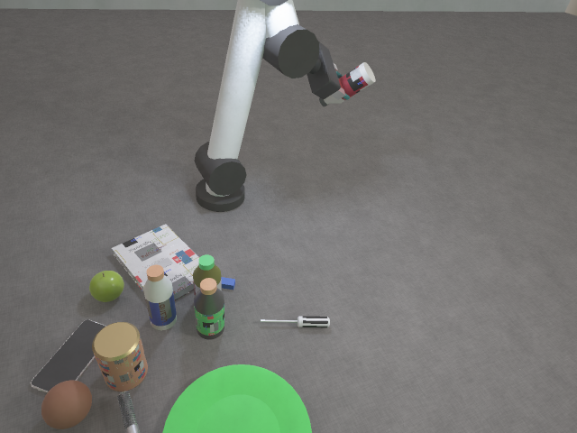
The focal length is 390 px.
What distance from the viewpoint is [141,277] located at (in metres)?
0.86

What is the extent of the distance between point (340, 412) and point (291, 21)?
2.612ft

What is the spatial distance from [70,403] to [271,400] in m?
0.33

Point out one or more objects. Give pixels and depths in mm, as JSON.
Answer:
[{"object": "screwdriver", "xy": [306, 321], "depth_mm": 817}, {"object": "bottle", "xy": [209, 309], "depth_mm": 727}, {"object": "ball", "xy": [66, 404], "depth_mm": 604}]

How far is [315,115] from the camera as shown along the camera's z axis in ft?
5.35

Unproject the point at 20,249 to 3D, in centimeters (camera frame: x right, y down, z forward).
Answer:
(-63.2, 7.8, 91.9)

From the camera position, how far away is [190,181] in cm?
118.9

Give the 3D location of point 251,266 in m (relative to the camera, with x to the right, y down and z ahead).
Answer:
(-0.089, 0.122, 0.949)

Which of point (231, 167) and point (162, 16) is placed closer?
point (231, 167)

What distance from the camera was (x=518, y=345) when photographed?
849mm

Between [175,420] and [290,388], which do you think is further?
[290,388]

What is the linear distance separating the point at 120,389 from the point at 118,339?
104mm

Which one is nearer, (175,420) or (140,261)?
(175,420)

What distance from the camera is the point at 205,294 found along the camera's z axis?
2.355ft

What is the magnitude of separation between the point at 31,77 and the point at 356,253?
1.56m

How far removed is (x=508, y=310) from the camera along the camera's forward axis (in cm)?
92.2

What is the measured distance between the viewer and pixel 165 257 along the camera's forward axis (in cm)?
91.4

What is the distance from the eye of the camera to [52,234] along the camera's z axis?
96.5 cm
